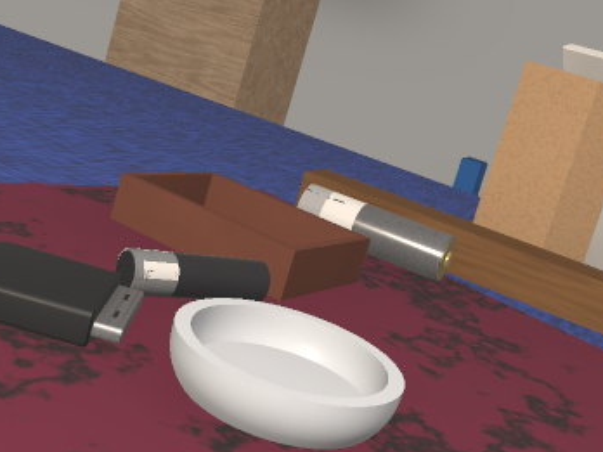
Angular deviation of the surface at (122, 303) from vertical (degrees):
90
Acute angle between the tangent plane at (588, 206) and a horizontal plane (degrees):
90
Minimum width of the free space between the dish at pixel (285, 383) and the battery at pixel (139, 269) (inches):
1.0
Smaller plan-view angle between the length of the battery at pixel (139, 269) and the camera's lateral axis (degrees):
34
